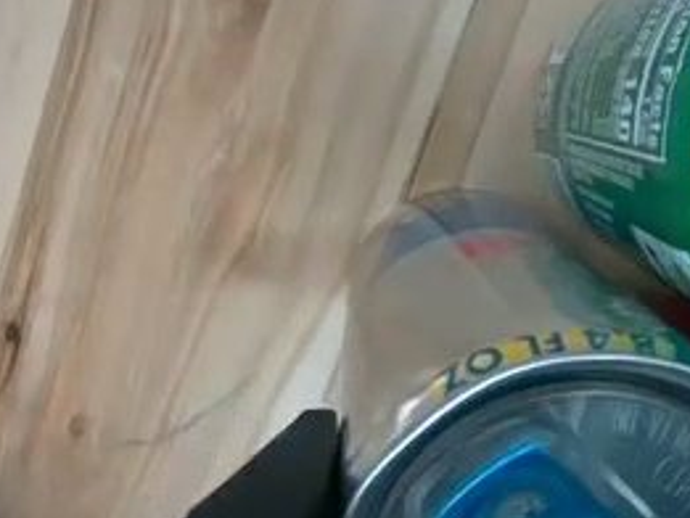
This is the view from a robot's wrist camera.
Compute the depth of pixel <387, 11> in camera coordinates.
roughly 0.204 meters

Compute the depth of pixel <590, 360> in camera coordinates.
roughly 0.085 meters

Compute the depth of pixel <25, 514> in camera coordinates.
roughly 0.230 meters

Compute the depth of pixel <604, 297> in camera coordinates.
roughly 0.109 meters

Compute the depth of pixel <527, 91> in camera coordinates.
roughly 0.206 meters

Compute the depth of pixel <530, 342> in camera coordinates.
roughly 0.089 meters

